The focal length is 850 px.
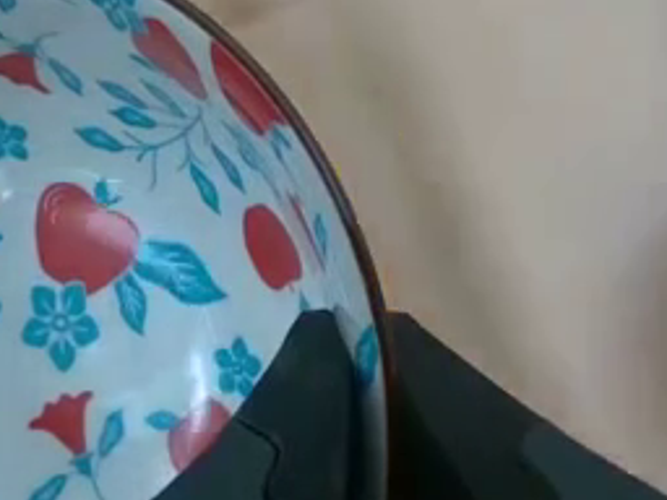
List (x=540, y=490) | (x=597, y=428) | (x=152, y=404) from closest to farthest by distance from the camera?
(x=540, y=490) < (x=152, y=404) < (x=597, y=428)

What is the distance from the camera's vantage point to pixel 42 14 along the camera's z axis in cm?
11.7

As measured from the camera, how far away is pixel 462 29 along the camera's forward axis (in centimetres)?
44.4

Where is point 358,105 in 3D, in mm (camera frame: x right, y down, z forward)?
(13, -77, 447)

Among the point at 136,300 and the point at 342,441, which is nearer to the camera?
the point at 342,441

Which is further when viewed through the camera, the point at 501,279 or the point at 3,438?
the point at 501,279

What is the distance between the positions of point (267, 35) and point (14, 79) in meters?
0.34

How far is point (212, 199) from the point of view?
0.438 ft

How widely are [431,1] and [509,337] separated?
0.592 ft

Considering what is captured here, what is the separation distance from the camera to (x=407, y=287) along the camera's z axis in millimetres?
428

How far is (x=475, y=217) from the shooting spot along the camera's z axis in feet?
1.41

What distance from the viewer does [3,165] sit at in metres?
0.14

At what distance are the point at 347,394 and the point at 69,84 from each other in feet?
0.24

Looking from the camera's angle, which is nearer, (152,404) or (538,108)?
(152,404)

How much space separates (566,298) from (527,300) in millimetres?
18

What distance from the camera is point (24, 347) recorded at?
0.15 metres

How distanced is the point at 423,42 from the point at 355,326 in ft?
1.22

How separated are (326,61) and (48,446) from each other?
0.34 m

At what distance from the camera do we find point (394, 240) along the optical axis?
433 mm

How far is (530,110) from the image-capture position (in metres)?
0.43

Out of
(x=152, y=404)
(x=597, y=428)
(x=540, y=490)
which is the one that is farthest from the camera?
(x=597, y=428)

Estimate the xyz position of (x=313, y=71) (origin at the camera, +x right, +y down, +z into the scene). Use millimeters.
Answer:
(-11, -97, 454)

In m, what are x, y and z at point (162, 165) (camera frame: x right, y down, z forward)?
(-0.028, -0.014, 0.136)
